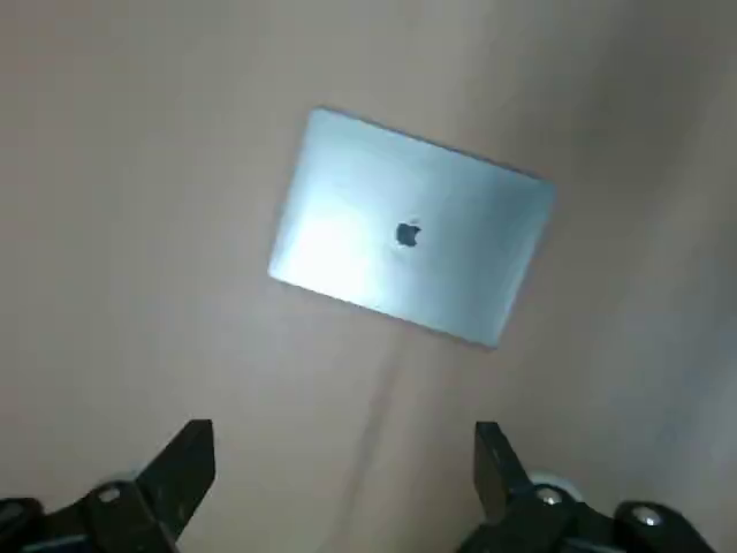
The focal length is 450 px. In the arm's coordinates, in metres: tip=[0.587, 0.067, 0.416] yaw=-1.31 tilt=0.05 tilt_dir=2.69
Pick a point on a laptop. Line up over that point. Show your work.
Laptop: at (411, 240)
Where the gripper would land: (380, 269)
Offset right in the picture: about 0.039 m
Offset up in the picture: about 0.036 m
Picture right, in the arm's axes = (cos(yaw), sin(yaw)) = (cos(-1.31), sin(-1.31)) = (0.258, -0.966)
Picture up, in the arm's axes = (-sin(yaw), cos(yaw)) = (0.966, 0.258)
Move = offset right * picture right + offset up * picture up = 0.039 * (0.258, -0.966) + 0.036 * (0.966, 0.258) = (0.045, -0.028) m
Target = tip + move = (0.587, 0.067) + (0.045, -0.028) = (0.632, 0.039) m
Distance to move = sqrt(0.045^2 + (-0.028)^2) = 0.053 m
Lined up to begin with (within 0.02 m)? 0.053 >= 0.02, so no
